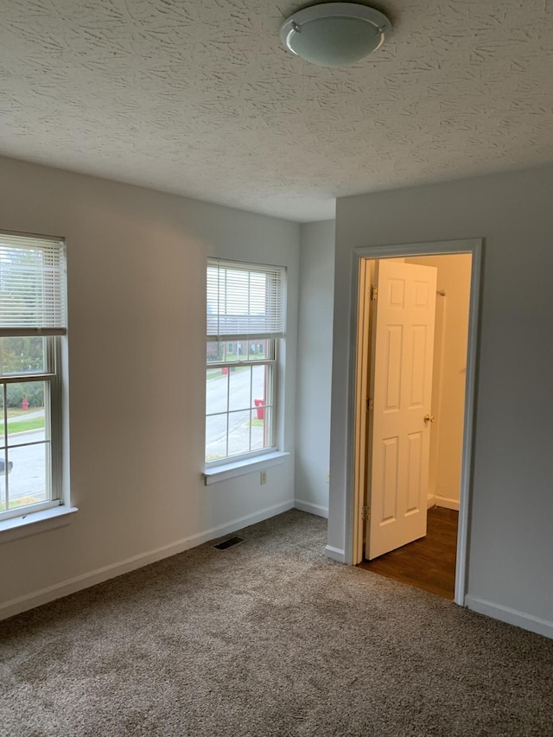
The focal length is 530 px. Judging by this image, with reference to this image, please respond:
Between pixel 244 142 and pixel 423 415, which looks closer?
pixel 244 142

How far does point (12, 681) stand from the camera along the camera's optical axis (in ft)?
7.63

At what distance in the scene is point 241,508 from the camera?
414 cm

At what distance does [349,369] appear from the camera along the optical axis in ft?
11.3

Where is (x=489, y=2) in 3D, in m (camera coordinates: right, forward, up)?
(0.52, 1.28, 0.89)

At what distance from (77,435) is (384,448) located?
6.49ft

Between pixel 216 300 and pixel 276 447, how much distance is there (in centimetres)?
143

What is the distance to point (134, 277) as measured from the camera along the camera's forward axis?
3297mm

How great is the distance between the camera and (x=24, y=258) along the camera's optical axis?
2.83 meters

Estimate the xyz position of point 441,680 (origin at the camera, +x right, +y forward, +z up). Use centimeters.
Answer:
(74, 238, -141)

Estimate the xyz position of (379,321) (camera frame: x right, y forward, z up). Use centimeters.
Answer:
(68, 346, 31)

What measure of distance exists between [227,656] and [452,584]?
5.08 feet

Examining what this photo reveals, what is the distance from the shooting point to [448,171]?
2785 mm

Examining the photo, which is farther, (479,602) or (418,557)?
(418,557)

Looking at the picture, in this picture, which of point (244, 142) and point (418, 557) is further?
point (418, 557)

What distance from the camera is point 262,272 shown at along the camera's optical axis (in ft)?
13.9

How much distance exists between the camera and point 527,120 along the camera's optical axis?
2.03 meters

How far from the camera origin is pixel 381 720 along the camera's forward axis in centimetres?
214

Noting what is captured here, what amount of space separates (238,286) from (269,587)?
216 cm

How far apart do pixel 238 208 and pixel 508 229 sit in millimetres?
1919

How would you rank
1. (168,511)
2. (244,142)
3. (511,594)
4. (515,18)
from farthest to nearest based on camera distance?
(168,511)
(511,594)
(244,142)
(515,18)

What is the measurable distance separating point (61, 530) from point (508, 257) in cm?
289

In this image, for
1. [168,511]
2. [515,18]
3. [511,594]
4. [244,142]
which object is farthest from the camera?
[168,511]
